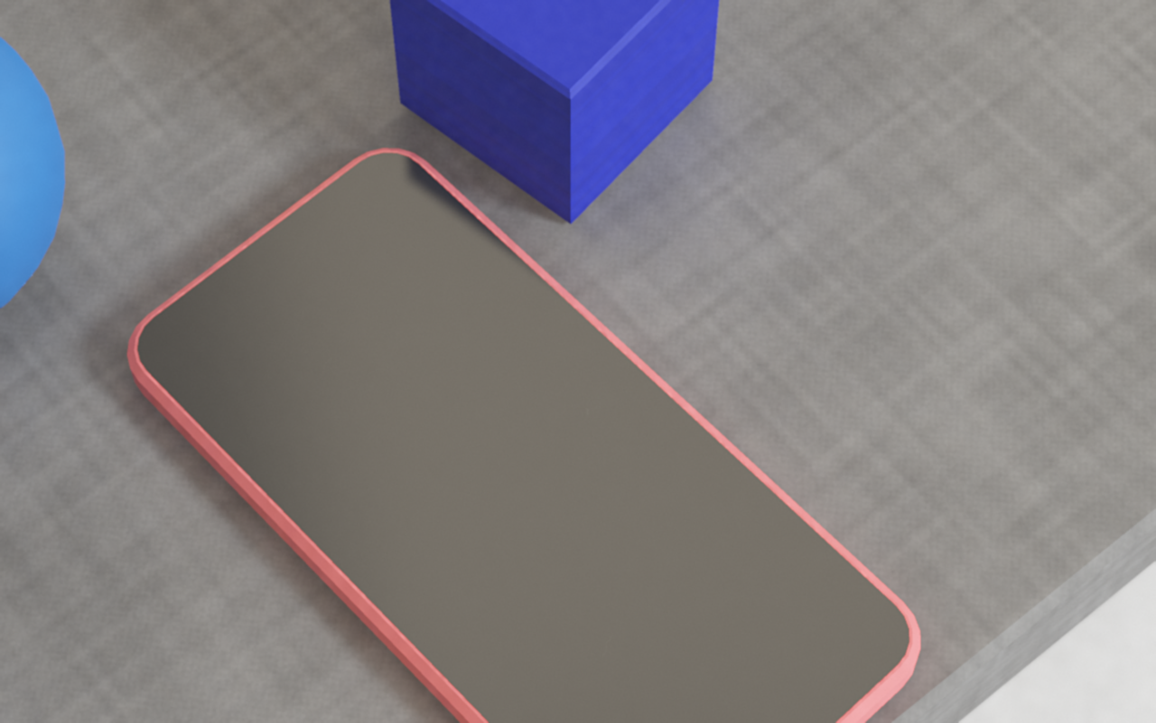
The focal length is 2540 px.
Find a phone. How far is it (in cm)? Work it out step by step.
Location: (507, 475)
Edges: (388, 648), (647, 367)
Size in pixels = √((647 - 388)² + (648 - 367)²) = 382 px
Actual size ≈ 7.1 cm
Distance from the camera = focal length · actual size / size in pixels = 2540 · 7.1 / 382 = 47.2 cm
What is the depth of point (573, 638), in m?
0.437
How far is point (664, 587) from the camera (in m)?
0.442
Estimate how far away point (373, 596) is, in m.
0.441
